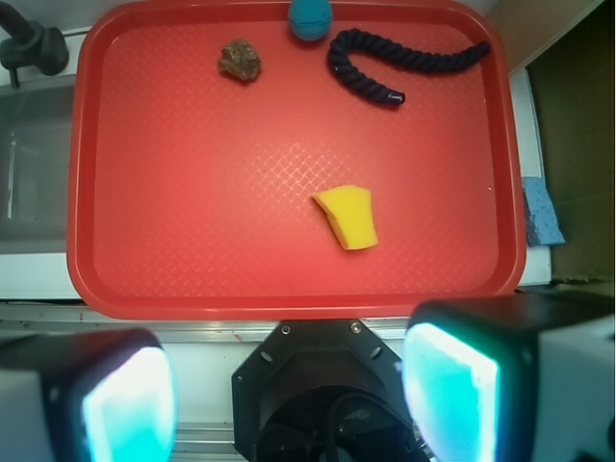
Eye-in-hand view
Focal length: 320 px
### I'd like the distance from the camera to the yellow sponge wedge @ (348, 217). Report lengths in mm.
Roughly 271 mm from the viewpoint.

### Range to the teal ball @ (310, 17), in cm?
Estimated at 26.7 cm.

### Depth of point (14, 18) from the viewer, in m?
Maybe 0.251 m.

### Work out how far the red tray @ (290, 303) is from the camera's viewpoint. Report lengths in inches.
Roughly 10.8 in from the viewpoint.

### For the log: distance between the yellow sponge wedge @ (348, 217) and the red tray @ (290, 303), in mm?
That's roughly 90 mm.

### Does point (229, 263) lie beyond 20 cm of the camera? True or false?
True.

